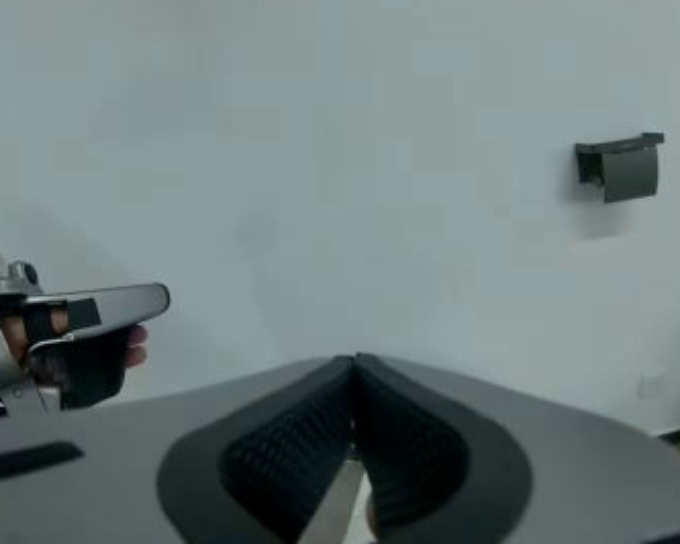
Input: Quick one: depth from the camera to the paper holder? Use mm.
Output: approx. 457 mm
